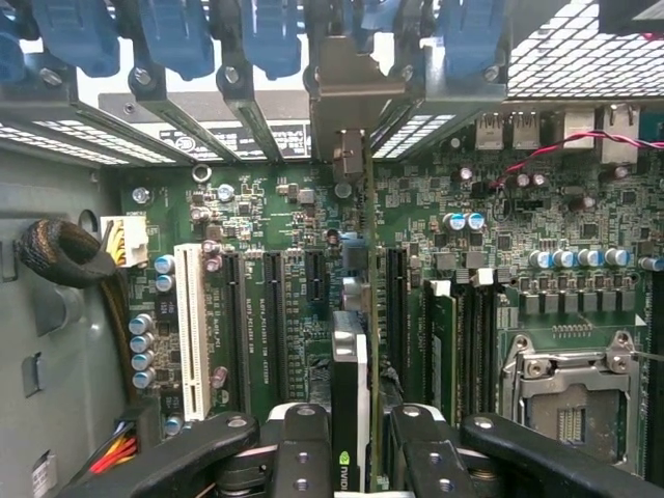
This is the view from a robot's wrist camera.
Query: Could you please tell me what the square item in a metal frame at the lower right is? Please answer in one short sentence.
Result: It is a CPU socket.
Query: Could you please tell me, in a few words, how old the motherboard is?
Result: Sorry, I can't tell from the photo.
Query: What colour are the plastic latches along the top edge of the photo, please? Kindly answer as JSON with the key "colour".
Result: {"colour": "blue"}
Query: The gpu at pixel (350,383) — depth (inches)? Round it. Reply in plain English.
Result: Measured from the camera, the gpu at pixel (350,383) is 5 inches away.
